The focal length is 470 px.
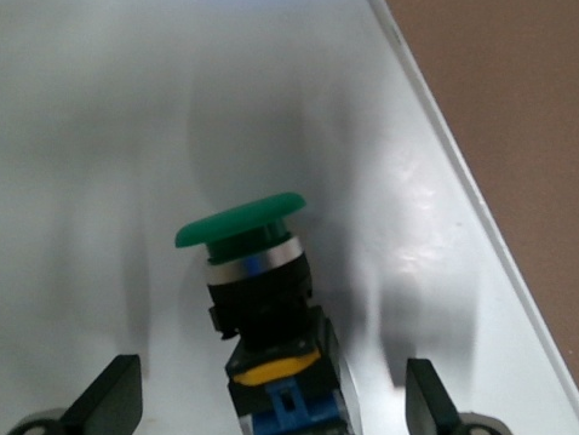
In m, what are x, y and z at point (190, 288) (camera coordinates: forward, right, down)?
(0.168, -0.035, 0.025)

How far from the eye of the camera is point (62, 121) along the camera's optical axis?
0.164 metres

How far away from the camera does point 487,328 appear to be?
162 mm

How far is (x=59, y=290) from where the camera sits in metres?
0.171

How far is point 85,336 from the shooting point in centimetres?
17.2

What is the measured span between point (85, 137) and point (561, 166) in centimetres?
20.6

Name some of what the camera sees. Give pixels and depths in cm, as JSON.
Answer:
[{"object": "green-capped button", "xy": [264, 309], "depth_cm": 13.0}, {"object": "tray floor", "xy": [66, 90], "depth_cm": 16.3}]

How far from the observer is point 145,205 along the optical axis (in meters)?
0.166

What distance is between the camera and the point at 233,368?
12.7cm

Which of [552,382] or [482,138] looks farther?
[482,138]

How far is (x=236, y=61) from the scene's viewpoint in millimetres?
158

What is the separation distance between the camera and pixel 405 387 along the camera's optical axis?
15.4cm

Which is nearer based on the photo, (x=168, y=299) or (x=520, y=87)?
(x=168, y=299)

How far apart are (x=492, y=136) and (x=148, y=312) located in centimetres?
16.9

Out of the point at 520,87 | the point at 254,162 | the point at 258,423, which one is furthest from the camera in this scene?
the point at 520,87

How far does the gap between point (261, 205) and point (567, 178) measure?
16.3cm

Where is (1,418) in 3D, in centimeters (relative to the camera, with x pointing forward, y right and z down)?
(17.7, -10.5, 7.3)

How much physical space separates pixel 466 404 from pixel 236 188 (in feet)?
0.364
